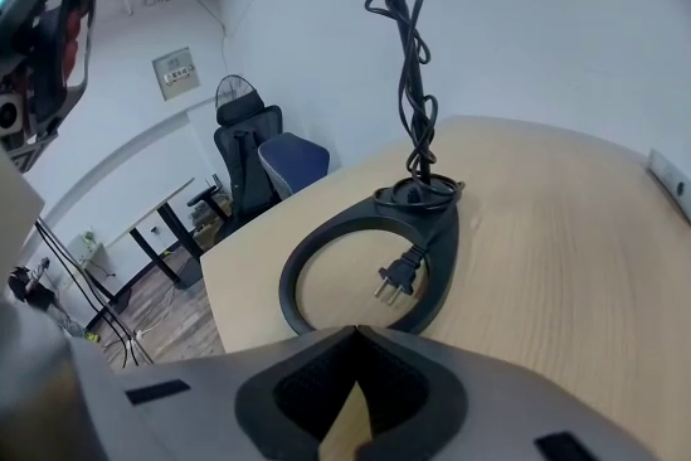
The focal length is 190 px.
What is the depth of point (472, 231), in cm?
18.2
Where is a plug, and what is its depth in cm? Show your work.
Location: (400, 276)
Edges: (389, 304), (405, 252)
Span in pixels = sqrt((405 - 389)^2 + (304 - 252)^2) = 54 px
True span: about 4.3 cm
Distance from the camera = focal length * true span / span in pixels = 190 * 4.3 / 54 = 15.1 cm
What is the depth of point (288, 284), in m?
0.160
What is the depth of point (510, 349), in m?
0.094
